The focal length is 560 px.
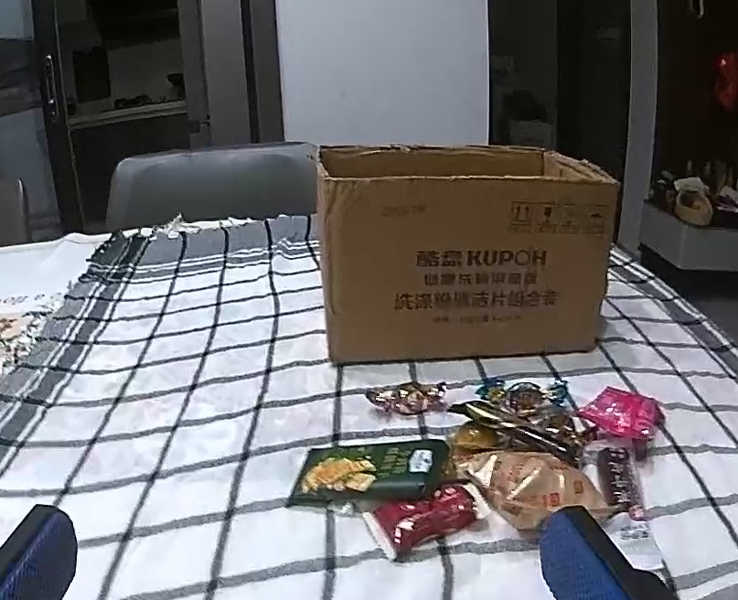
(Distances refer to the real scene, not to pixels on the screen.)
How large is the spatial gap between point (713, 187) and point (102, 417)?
2.892 meters

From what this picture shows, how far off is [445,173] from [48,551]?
503 millimetres

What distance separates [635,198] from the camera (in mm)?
2683

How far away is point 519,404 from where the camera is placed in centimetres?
38.8

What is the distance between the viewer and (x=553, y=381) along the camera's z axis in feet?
1.417

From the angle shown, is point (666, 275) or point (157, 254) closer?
point (157, 254)

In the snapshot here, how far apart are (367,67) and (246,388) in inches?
51.29

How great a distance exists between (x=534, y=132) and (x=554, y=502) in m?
3.734

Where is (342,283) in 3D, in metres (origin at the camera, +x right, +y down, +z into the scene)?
(-0.020, -0.013, 0.419)

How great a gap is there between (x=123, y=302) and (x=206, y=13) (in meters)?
1.356

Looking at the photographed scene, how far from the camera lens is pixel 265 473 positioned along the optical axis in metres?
0.333

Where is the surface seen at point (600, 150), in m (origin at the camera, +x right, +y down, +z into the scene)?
(1.369, -0.891, 3.038)

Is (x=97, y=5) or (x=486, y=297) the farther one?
(x=97, y=5)

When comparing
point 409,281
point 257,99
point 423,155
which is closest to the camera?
point 409,281

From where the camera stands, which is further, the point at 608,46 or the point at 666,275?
the point at 608,46

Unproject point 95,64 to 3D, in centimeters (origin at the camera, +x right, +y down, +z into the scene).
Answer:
(-186.5, -171.2, 338.2)

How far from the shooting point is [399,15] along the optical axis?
1.444m

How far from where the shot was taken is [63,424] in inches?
14.66

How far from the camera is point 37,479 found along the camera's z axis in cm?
31.5

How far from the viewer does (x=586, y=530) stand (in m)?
0.094

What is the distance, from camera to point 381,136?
1588 mm

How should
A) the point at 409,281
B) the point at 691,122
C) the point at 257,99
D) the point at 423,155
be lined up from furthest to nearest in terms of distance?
the point at 691,122 > the point at 257,99 > the point at 423,155 > the point at 409,281

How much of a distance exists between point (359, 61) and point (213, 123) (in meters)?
0.539
